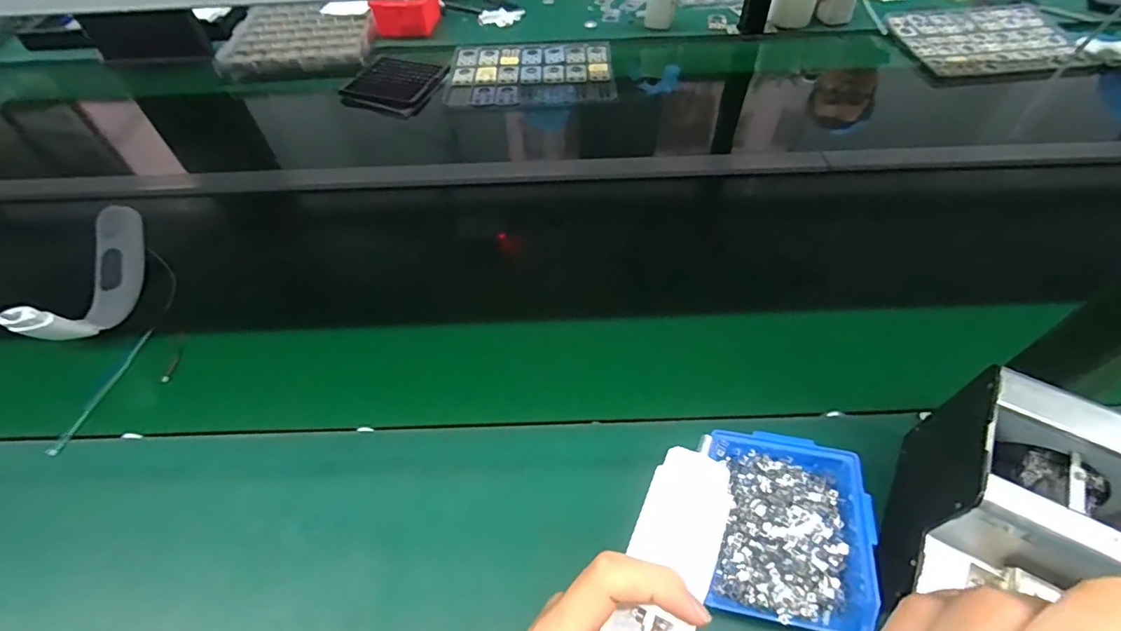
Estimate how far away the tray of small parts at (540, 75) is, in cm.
99.8
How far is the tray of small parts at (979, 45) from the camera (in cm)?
101.5
